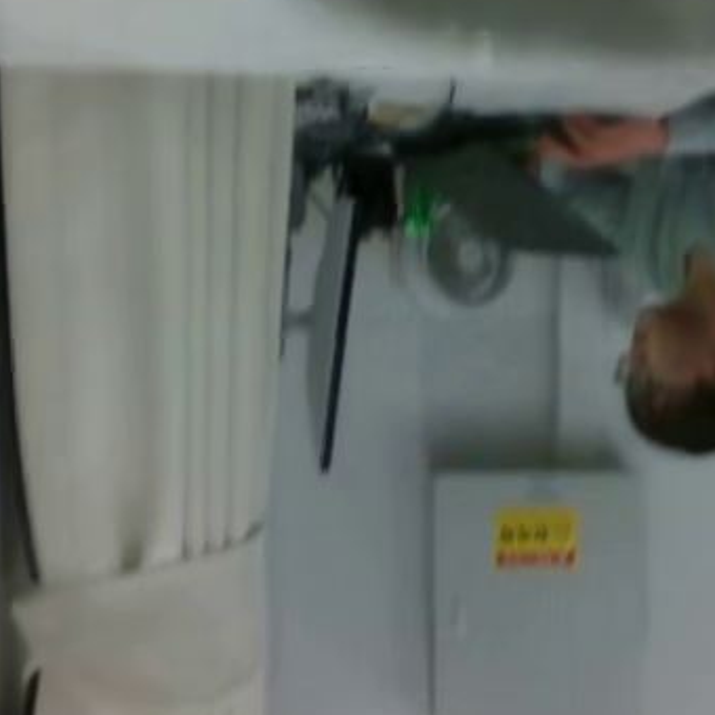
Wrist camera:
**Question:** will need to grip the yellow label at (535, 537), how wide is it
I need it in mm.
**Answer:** 231 mm

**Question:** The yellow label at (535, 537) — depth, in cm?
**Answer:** 360.4 cm

